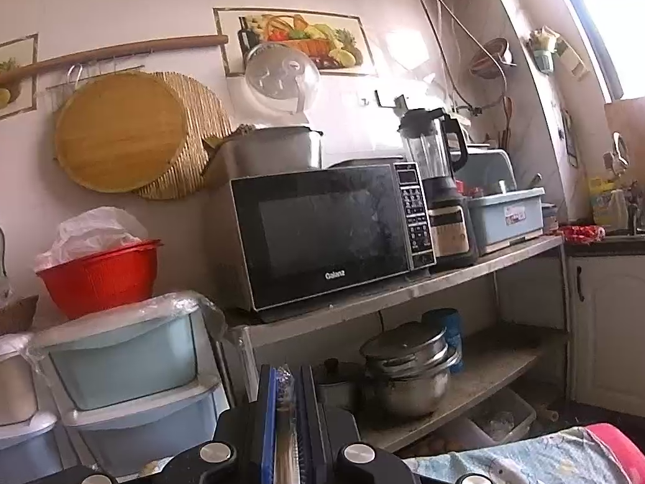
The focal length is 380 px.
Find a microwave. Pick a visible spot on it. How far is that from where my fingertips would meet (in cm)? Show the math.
Where the fingertips would meet: pixel (287, 389), depth ≈ 12.9 cm
Microwave: pixel (286, 238), depth ≈ 74.6 cm
Ahead = object depth − fingertip depth = 74.6 − 12.9 = 61.7 cm
Right of the fingertips ≈ 0.3 cm
Down from the fingertips ≈ -12.6 cm
Distance = √(ahead² + right² + down²) = √(61.7² + 0.3² + (-12.6)²) = 63.0 cm
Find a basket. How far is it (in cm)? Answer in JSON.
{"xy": [103, 280], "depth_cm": 66.9}
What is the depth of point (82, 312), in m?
0.681
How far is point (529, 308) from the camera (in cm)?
129.8
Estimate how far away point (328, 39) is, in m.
1.183
